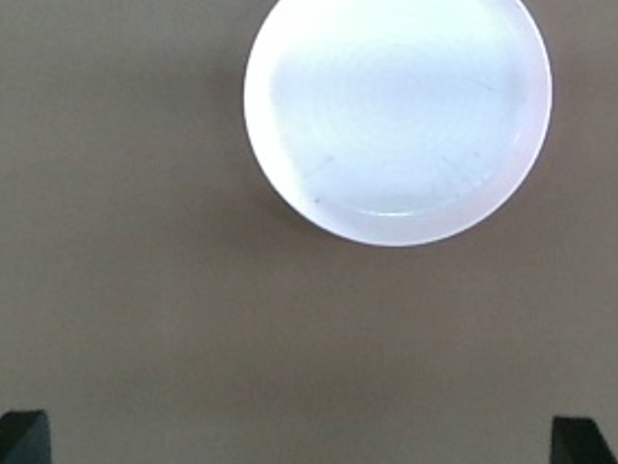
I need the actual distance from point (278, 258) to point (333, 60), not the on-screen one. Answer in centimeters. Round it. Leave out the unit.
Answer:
14
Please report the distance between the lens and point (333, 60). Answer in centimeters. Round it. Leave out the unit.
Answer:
51
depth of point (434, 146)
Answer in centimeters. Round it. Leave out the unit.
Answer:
53
